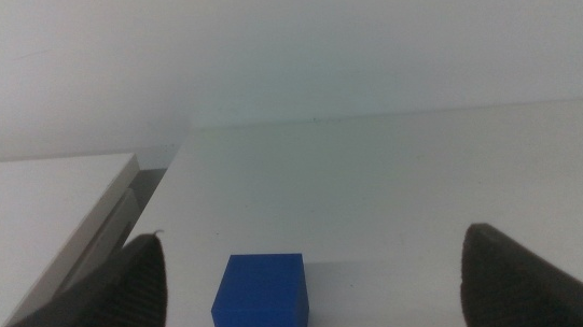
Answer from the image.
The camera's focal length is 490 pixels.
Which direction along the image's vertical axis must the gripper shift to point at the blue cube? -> Down
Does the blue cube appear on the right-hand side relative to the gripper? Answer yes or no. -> No
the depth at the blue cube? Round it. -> Roughly 12 in
